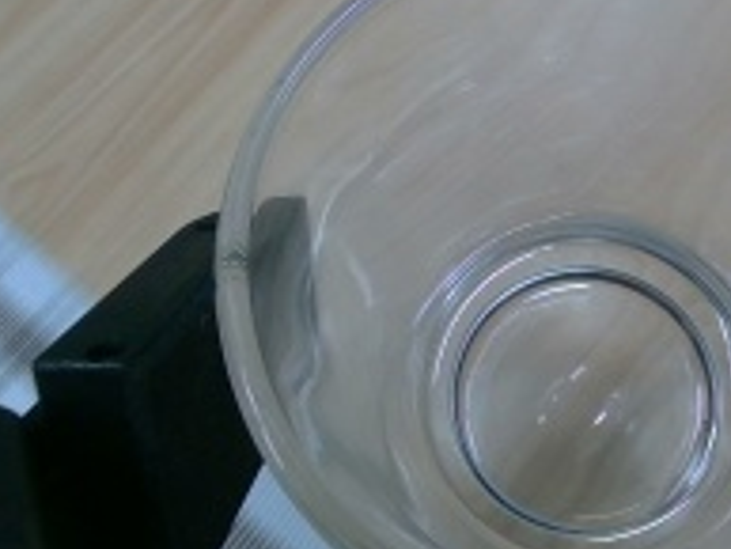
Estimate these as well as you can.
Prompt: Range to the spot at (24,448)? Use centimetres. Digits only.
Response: 7.1

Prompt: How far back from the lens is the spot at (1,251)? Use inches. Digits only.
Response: 10.2

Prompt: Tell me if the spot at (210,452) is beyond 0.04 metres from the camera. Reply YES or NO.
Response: YES

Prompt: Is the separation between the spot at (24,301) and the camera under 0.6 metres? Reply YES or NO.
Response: YES

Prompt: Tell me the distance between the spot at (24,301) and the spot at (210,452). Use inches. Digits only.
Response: 7.3

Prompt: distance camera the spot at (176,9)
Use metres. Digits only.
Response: 0.270

